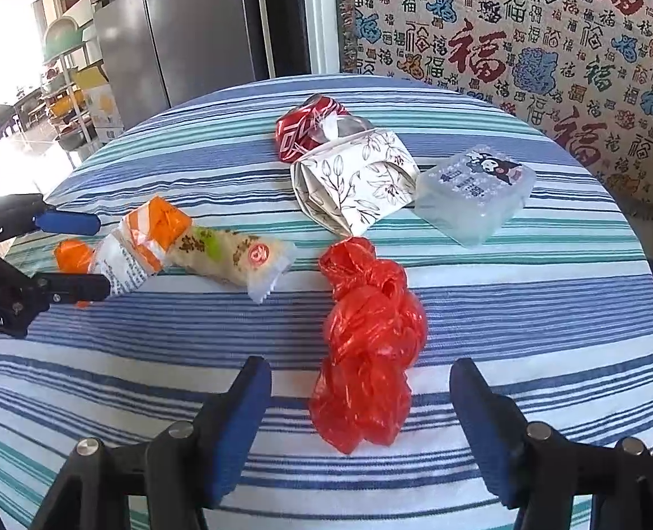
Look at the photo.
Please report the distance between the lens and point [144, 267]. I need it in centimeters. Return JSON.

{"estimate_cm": 22}

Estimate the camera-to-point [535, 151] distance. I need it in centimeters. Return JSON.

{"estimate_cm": 30}

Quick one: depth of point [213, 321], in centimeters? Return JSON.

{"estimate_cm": 19}

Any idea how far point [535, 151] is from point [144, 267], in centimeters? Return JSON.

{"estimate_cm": 37}

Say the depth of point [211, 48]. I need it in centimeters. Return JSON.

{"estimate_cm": 73}

